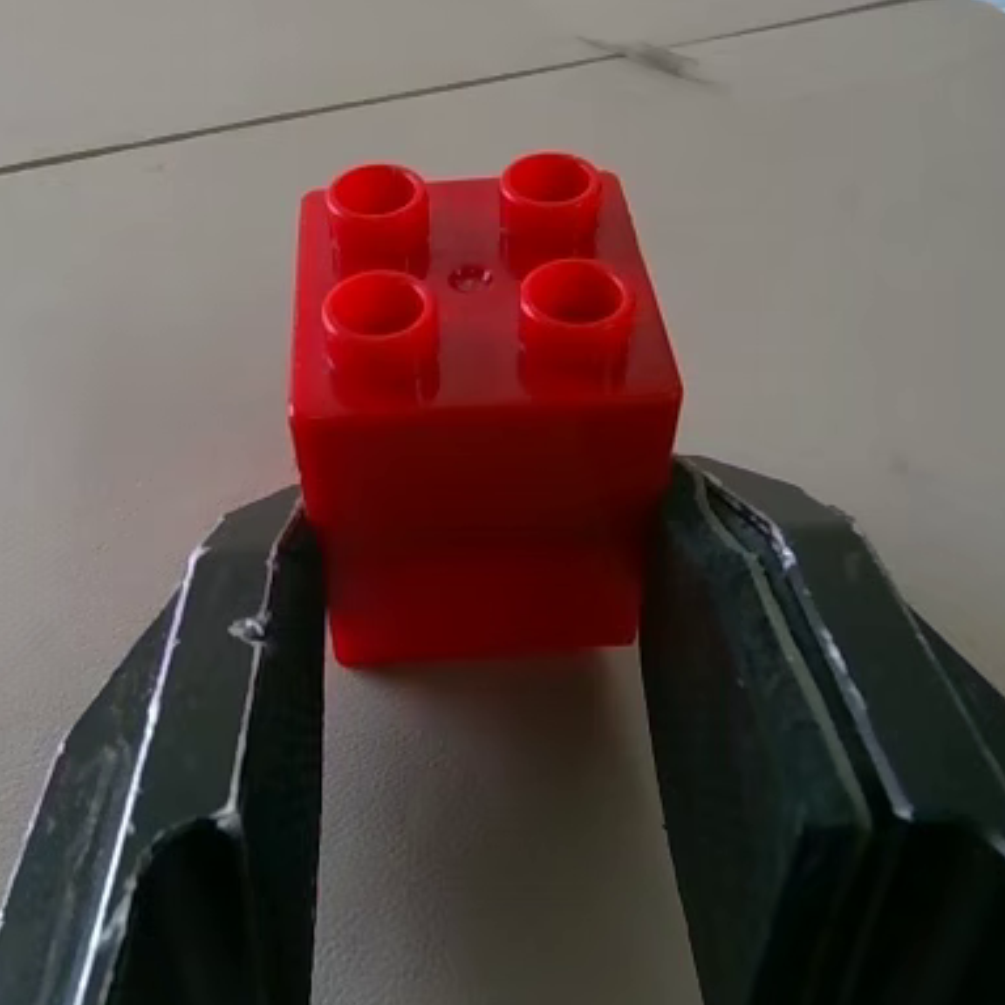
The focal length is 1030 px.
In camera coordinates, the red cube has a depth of 3.2 in.
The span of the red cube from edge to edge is 1.2 in.
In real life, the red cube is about 1.8 in long.
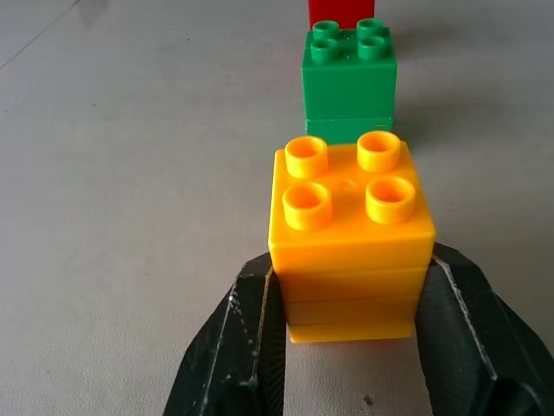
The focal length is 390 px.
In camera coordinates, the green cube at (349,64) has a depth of 5.1 in.
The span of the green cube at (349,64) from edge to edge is 1.2 in.
